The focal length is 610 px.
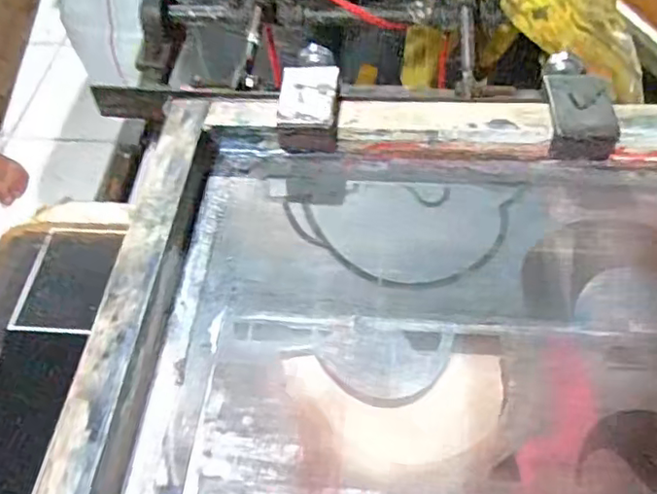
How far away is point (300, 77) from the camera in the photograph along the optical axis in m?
0.58

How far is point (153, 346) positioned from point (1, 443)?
0.14 m

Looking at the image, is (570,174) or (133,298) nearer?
(133,298)

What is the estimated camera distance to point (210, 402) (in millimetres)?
436

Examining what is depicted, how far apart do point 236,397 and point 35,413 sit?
0.557 ft

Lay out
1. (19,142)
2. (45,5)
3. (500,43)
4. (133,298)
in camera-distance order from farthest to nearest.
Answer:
(45,5) > (19,142) > (500,43) > (133,298)

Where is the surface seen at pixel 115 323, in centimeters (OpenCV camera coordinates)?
(-15.4, 5.5, 44.2)

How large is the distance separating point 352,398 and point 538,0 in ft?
1.53

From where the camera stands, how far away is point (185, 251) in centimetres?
51.7

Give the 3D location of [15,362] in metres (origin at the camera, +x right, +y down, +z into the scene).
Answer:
(-0.250, 0.092, 0.488)

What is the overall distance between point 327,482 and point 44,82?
1.78 metres

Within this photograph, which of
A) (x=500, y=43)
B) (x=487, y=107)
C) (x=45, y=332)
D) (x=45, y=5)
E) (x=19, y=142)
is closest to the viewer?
(x=45, y=332)

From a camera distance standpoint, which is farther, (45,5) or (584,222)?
(45,5)

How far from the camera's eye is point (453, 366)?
17.53 inches

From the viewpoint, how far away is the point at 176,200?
0.51 meters

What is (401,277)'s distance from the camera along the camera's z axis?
497mm

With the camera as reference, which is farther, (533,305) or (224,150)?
(224,150)

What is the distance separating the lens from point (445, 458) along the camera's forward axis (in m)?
0.40

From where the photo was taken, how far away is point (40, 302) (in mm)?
524

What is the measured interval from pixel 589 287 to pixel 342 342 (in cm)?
19.5

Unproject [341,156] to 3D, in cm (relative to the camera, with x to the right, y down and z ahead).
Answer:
(1.2, -8.5, 57.1)

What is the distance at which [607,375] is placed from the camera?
0.43 meters

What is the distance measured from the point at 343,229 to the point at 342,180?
5.3 cm
